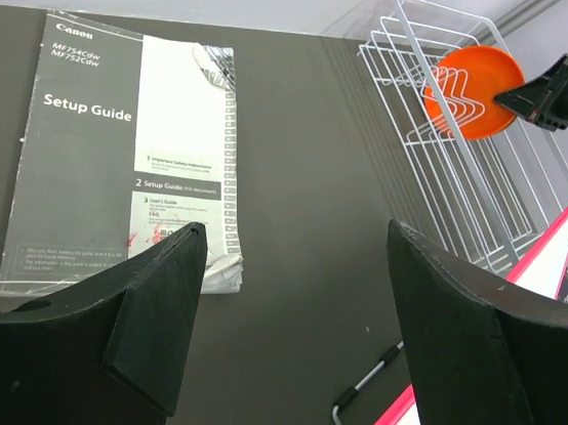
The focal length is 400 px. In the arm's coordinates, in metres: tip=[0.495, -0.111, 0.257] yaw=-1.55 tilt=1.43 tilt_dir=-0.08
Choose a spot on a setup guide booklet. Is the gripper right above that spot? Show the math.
Setup guide booklet: at (128, 154)
Going straight down, the gripper lands at: (140, 326)
Offset right in the picture ~ -0.042 m
Offset up in the picture ~ 0.140 m
Picture right, in the arm's axes = (cos(yaw), sin(yaw)) = (cos(-1.55), sin(-1.55)) = (0.021, -1.000)
Picture up, in the arm's axes = (-sin(yaw), cos(yaw)) = (1.000, 0.021)
Move = offset right * picture right + offset up * picture up = -0.042 * (0.021, -1.000) + 0.140 * (1.000, 0.021) = (0.139, 0.045) m
New position = tip + move = (0.495, -0.111) + (0.139, 0.045) = (0.634, -0.066) m
Length of the move = sqrt(0.139**2 + 0.045**2) = 0.146 m
Lined up (within 0.02 m)? 0.146 >= 0.02, so no
